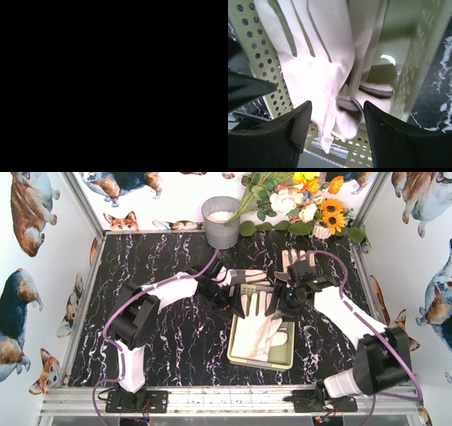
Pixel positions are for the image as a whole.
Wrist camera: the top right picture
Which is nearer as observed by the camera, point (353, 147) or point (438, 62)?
point (438, 62)

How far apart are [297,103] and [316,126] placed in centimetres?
6.8

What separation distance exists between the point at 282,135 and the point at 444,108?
22.7 cm

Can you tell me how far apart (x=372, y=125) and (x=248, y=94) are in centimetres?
16.2

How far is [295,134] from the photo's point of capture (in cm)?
9.2

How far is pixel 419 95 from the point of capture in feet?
0.68

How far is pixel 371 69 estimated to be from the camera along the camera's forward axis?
0.695ft

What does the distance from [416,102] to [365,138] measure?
0.398 feet

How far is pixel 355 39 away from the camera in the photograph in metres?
0.17

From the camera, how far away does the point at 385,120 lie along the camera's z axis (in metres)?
0.09

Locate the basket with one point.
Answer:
[413,70]

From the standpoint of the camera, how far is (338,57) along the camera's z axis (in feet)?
0.56

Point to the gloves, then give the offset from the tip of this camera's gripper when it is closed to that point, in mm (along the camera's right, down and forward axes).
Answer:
(322, 63), offset (-22, -50, 41)

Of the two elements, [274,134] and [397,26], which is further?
[397,26]

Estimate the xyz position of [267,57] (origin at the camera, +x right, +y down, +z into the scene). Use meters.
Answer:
(-0.112, -0.044, 0.210)

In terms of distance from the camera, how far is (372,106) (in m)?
0.12

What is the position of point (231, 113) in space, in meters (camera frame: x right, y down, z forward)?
(-0.457, 0.117, 0.571)

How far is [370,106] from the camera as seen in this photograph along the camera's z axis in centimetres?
12.4

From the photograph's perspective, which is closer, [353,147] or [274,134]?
[274,134]
